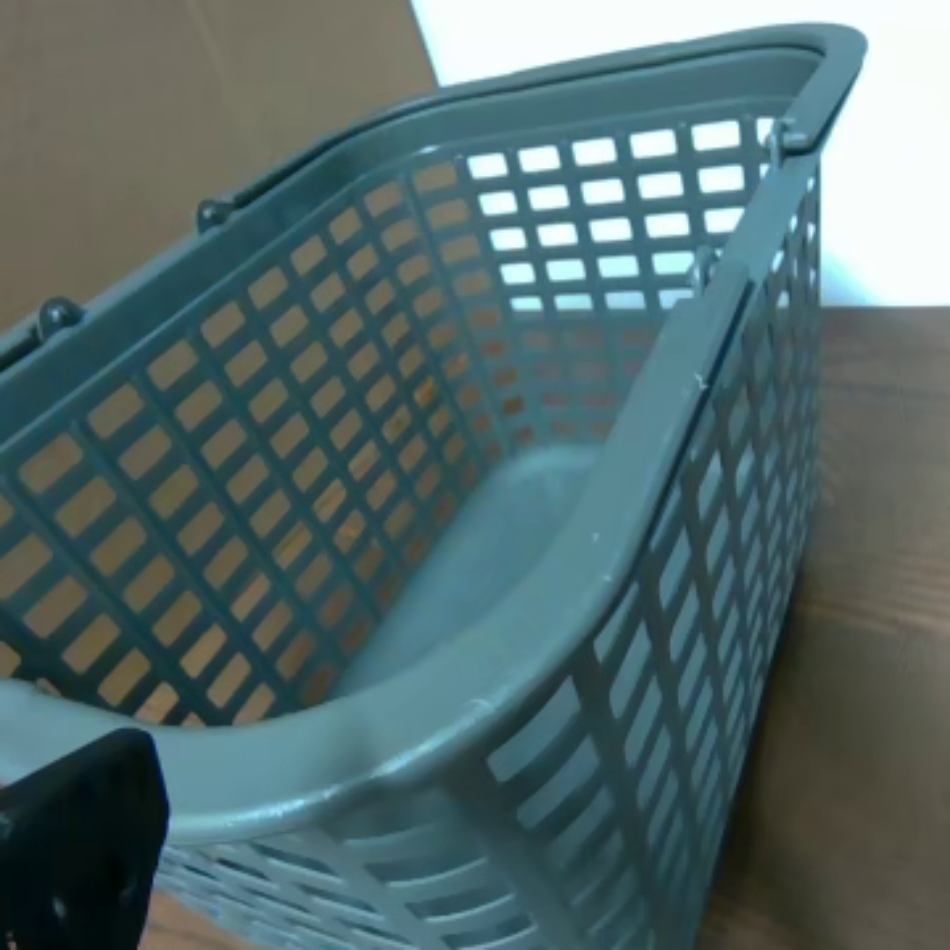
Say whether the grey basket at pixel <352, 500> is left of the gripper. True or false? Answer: True
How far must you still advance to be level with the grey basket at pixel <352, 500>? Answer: Close to 35.6 centimetres.
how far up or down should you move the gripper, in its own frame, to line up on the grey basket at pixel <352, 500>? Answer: Shift 15.3 centimetres down.
